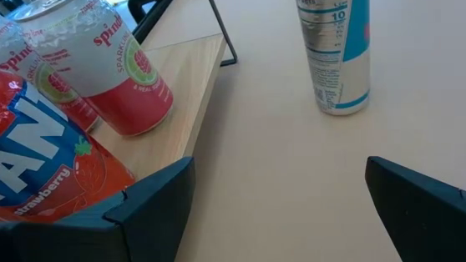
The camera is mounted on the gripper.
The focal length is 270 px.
Is the gripper's aim off the red strawberry soda can at (x=28, y=165) by no more than 2 in? Write 1 for yes and 0 for no.
0
Distance the end effector must still advance to draw even with the red strawberry soda can at (x=28, y=165) (inches)?
1.1
